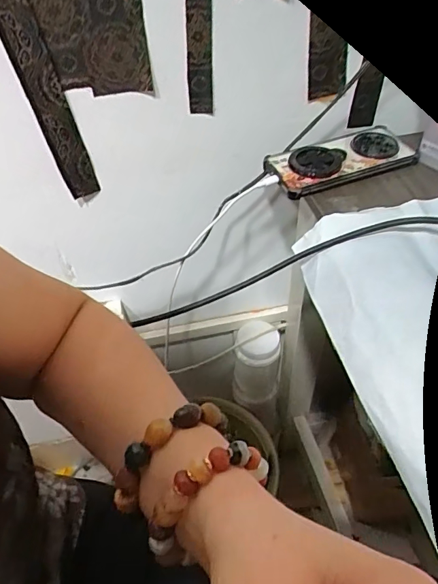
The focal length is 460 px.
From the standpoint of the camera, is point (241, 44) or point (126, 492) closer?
point (126, 492)

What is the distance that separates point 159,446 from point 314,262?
27.1cm

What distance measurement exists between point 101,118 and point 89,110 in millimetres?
15

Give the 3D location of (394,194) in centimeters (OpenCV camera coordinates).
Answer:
(19.8, -11.0, 52.1)

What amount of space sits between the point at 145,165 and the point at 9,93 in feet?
0.552

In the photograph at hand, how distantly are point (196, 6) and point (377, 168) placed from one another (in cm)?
25.6

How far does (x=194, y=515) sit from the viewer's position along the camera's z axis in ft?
0.702

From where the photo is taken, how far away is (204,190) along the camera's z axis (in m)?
0.629

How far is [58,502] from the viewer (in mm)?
390

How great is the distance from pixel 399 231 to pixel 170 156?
291mm

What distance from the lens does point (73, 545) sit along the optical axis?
1.234 feet

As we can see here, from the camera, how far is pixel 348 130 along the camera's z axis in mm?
579

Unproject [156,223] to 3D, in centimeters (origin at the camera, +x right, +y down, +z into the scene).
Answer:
(-8.8, -9.6, 64.8)

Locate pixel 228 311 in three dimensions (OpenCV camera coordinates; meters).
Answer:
(0.017, 0.033, 0.793)

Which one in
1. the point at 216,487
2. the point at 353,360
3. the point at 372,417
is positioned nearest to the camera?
the point at 216,487

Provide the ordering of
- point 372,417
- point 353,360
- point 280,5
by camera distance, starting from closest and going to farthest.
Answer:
point 372,417 → point 353,360 → point 280,5

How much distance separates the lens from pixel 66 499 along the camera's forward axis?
40.4 cm

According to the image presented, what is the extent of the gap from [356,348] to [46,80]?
0.397 metres

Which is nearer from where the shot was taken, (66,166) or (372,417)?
(372,417)

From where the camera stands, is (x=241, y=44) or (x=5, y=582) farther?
(x=241, y=44)

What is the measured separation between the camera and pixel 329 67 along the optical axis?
52.2cm

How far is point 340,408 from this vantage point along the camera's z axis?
0.962 m

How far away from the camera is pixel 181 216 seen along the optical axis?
2.140ft
